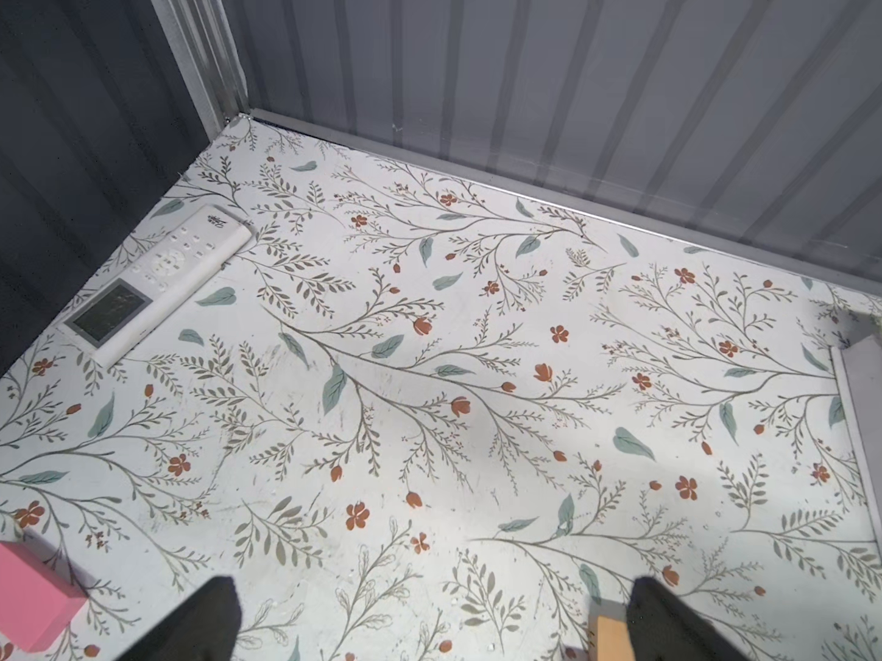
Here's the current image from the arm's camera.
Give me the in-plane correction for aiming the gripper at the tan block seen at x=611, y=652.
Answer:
right: 10 centimetres and down: 16 centimetres
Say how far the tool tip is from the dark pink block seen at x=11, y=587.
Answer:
28 centimetres
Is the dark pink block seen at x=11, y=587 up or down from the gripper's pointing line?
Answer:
down
